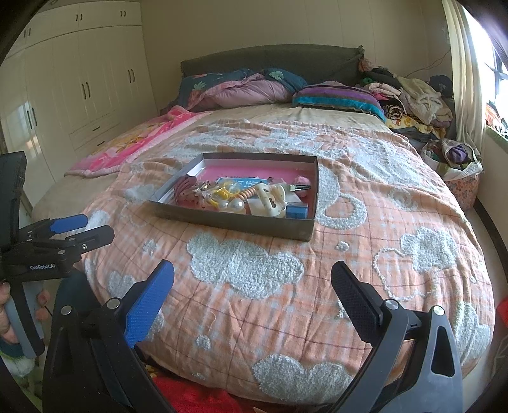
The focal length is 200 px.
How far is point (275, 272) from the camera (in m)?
0.252
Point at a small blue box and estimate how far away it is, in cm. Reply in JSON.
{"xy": [295, 210], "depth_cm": 27.0}
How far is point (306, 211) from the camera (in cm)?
26.5
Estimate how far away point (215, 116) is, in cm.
114.6
